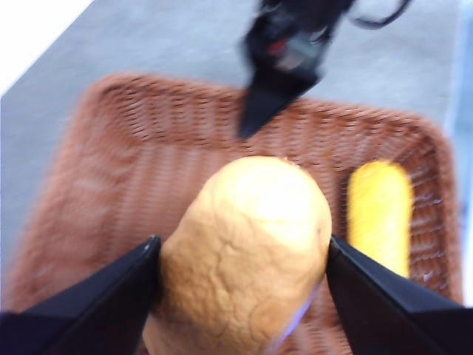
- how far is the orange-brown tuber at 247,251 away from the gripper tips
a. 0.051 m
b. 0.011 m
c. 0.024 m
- c
